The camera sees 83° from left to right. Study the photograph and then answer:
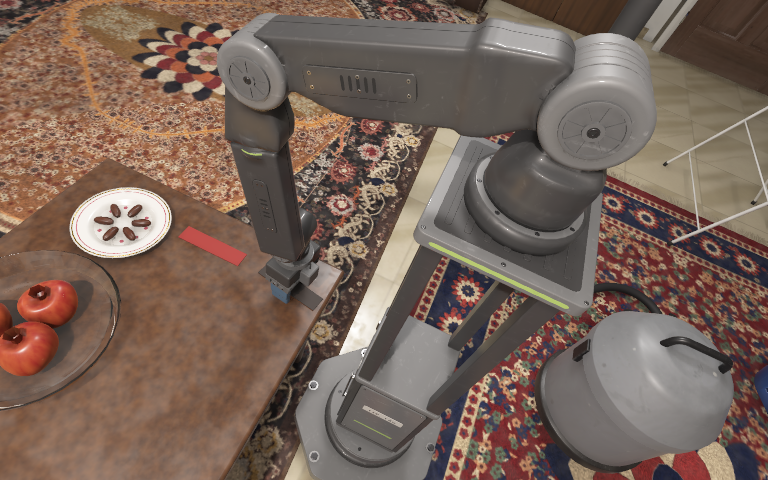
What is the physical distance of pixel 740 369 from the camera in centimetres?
158.1

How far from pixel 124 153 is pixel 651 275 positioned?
207.3 centimetres

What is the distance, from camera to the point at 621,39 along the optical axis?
0.362 meters

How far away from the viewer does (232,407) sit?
73.1 cm

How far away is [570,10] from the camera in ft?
9.735

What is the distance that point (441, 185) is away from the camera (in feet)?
1.580

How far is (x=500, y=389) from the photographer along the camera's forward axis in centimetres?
133.2

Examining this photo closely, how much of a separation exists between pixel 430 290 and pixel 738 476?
42.85 inches

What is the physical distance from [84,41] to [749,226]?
124.90 inches

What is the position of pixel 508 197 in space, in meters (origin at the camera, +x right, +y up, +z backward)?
(0.121, 0.041, -0.424)

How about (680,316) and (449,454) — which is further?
(680,316)

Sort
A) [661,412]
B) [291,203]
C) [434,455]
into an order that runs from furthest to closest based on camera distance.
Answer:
[434,455], [661,412], [291,203]

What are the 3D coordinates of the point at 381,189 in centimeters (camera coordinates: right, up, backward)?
(-1.0, 20.0, -172.4)

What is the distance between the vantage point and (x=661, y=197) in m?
2.105

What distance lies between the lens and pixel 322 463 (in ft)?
3.510

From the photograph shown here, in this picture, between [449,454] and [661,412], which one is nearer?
[661,412]

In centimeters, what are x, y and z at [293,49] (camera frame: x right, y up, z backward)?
(-8.4, 17.7, -40.4)

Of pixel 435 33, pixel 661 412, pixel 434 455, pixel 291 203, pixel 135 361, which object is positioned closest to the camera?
pixel 435 33

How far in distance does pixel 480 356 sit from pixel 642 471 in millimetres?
1068

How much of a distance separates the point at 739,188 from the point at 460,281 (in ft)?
6.025

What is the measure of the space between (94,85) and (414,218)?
136.7cm

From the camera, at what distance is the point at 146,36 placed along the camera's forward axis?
197.2 cm

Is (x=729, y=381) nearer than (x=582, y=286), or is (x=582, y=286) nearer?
(x=582, y=286)
